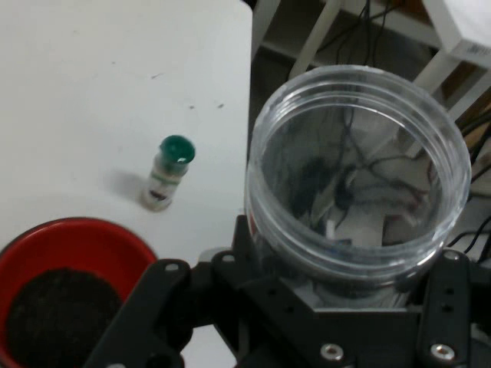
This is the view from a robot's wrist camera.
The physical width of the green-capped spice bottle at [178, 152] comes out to 1.2 inches.
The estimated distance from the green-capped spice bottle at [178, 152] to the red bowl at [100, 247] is 4.8 inches.
